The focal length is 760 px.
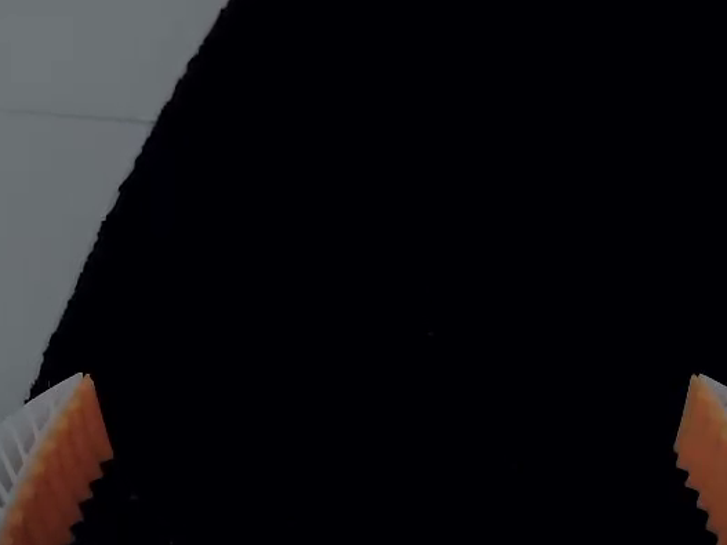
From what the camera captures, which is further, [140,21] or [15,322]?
[140,21]

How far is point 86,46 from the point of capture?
0.370 metres

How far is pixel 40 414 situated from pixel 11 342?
186mm

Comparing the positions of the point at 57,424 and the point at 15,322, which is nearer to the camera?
the point at 57,424

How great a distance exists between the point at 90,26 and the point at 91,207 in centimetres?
13.6

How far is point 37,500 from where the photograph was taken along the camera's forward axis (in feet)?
0.312

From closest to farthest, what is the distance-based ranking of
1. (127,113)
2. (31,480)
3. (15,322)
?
1. (31,480)
2. (15,322)
3. (127,113)

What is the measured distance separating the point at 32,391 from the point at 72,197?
0.101m

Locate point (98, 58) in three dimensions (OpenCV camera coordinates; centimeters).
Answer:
(-14.1, -11.2, 36.3)

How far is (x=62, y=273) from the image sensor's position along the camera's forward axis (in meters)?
0.288

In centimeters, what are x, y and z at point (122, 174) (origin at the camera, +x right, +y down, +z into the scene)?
(-10.7, -4.3, 31.7)

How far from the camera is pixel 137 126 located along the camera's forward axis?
33.3 cm

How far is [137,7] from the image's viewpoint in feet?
1.266

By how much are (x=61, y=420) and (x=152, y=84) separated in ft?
0.896

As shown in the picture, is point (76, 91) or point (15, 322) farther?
point (76, 91)

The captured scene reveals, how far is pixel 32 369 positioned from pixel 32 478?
0.613 feet

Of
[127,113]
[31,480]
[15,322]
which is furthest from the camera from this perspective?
[127,113]

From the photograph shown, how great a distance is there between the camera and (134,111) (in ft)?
1.112

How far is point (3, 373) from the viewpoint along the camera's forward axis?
0.262 meters

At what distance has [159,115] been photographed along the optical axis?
315mm

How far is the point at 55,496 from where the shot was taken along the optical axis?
0.102 meters

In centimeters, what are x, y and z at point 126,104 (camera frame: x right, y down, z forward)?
(-11.5, -8.1, 34.2)
